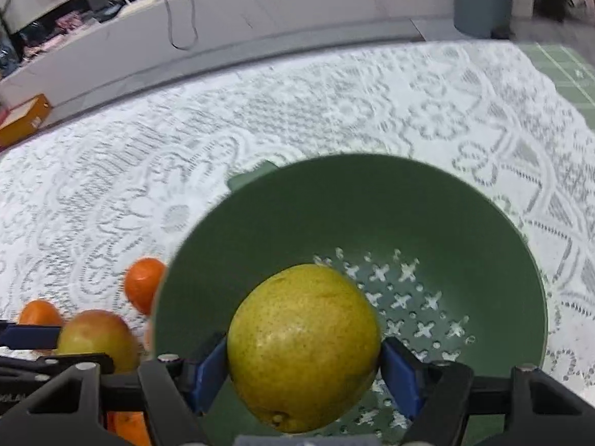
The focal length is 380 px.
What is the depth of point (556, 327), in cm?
22.0
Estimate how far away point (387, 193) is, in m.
0.238
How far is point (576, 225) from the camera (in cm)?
26.0
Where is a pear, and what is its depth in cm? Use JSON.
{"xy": [305, 348], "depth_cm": 11.1}
